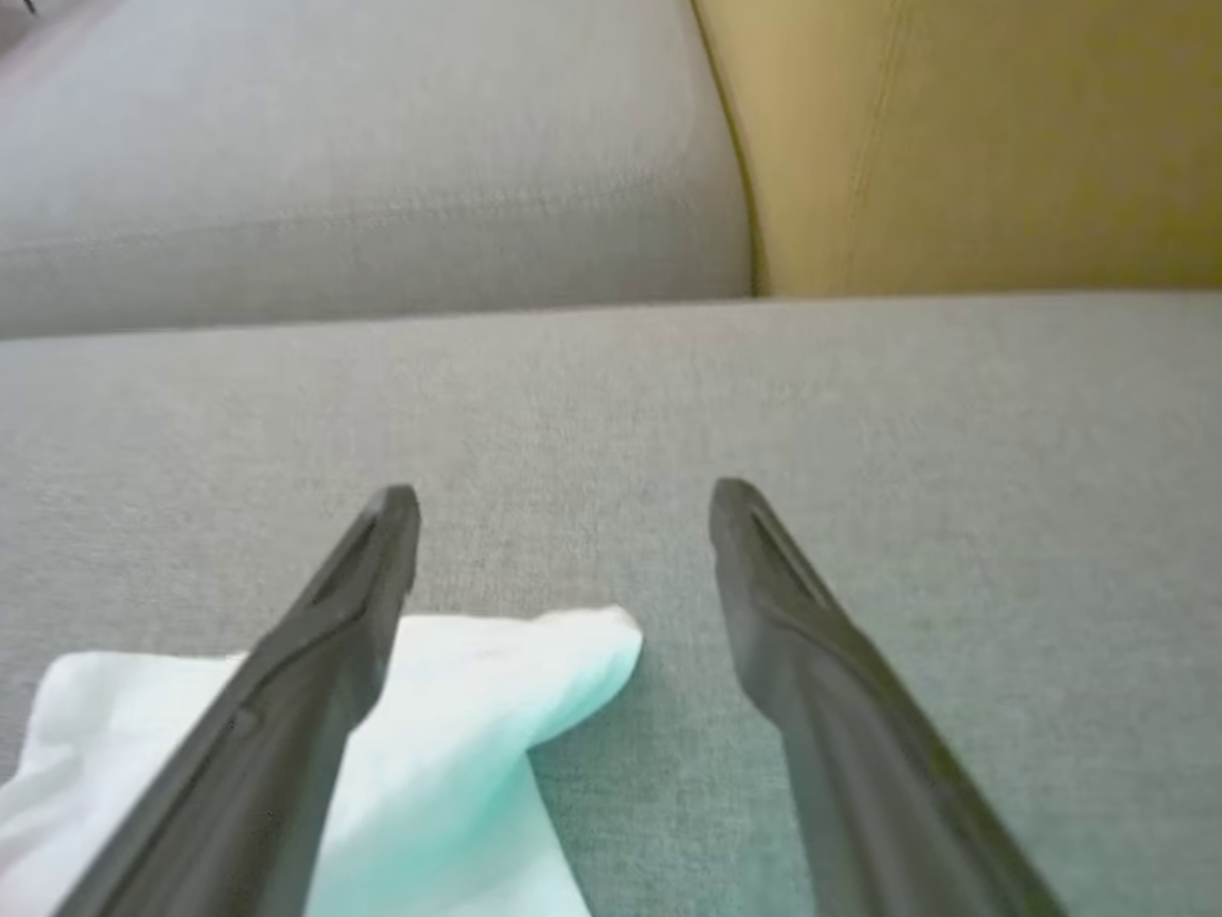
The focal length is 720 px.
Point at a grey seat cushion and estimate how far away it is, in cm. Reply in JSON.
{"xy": [382, 122], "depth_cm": 42.3}
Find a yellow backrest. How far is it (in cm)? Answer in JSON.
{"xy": [1099, 71], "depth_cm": 28.5}
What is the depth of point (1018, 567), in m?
0.170
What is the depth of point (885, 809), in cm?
6.4
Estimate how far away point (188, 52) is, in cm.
50.3
